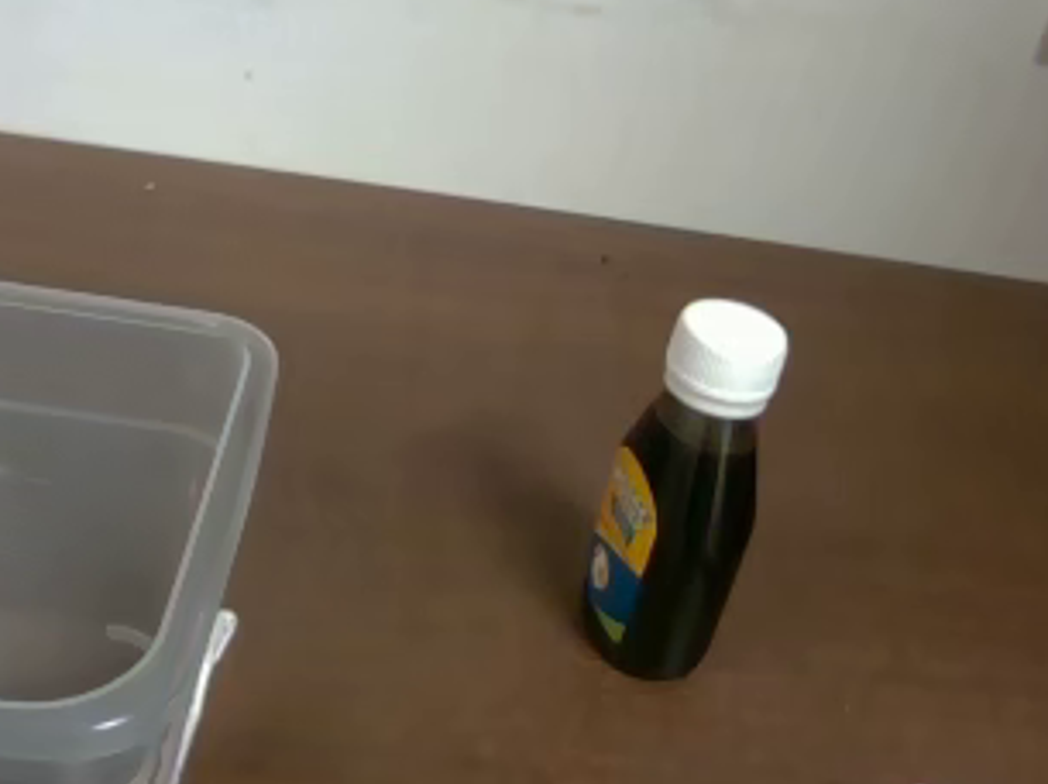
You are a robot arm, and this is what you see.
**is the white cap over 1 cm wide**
yes

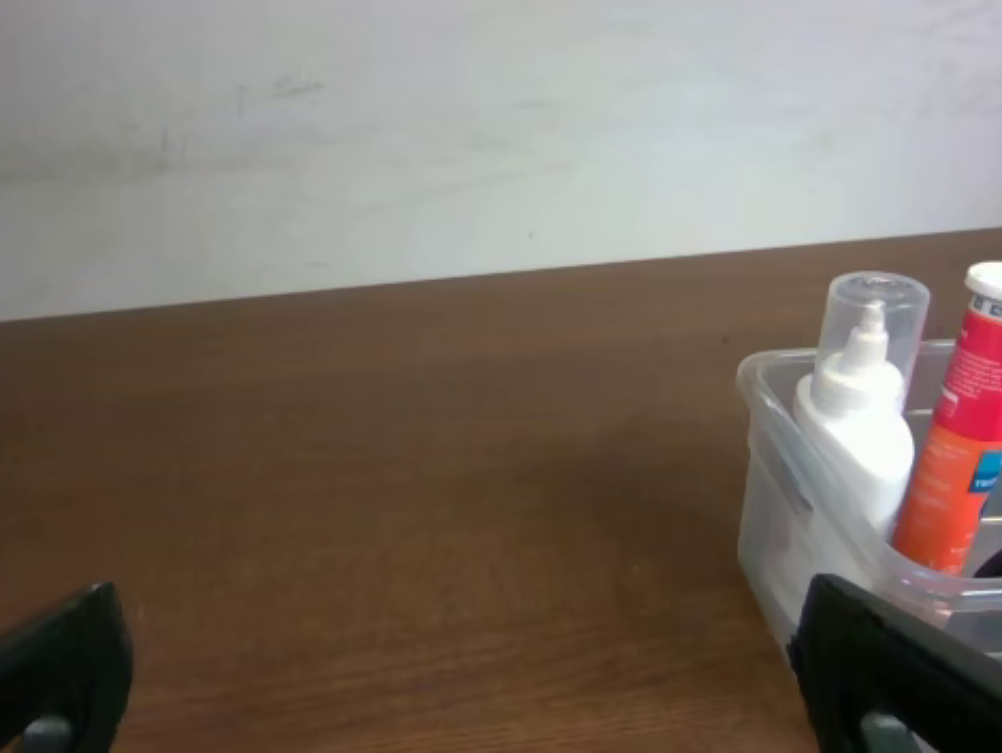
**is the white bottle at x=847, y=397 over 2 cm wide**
yes

